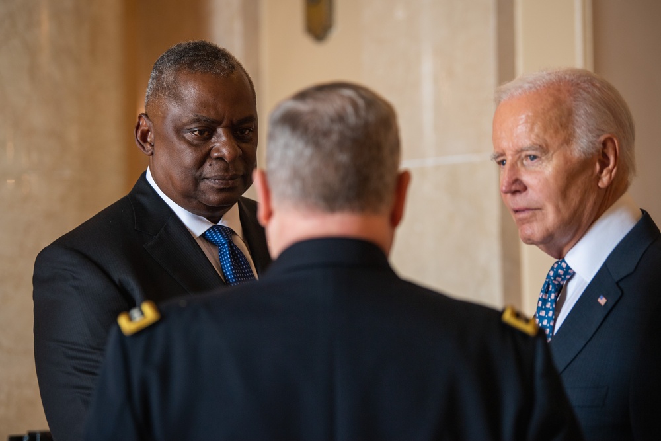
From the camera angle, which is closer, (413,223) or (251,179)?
(251,179)

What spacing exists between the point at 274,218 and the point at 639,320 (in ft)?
4.12

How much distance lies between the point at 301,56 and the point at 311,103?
5193 mm

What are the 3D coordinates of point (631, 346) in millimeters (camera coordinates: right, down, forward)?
(830, 348, 2184)

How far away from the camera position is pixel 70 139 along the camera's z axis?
4992 mm

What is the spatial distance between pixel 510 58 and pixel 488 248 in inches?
48.5

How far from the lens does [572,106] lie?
2.48 m

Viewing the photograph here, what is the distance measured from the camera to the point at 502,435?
1.43 m

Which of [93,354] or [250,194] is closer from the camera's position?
[93,354]

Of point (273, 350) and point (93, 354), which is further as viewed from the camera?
point (93, 354)

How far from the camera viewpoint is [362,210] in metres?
1.41

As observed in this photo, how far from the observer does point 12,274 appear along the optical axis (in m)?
4.61

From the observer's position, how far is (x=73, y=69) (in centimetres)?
505

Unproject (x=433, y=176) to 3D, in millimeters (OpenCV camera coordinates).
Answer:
(721, -309, 5520)

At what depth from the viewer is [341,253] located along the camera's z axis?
1398 millimetres

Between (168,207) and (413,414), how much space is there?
1.38 m

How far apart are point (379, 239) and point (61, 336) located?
1148 millimetres

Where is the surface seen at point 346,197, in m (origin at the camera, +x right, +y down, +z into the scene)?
(0.03, -0.04, 1.38)

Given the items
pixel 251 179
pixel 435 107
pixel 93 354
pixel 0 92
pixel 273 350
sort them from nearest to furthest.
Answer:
pixel 273 350 → pixel 93 354 → pixel 251 179 → pixel 0 92 → pixel 435 107

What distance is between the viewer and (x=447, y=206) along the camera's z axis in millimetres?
5453

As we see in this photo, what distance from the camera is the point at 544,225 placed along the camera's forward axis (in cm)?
247

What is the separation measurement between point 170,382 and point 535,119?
5.18 feet

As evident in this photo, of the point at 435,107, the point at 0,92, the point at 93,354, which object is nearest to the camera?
the point at 93,354
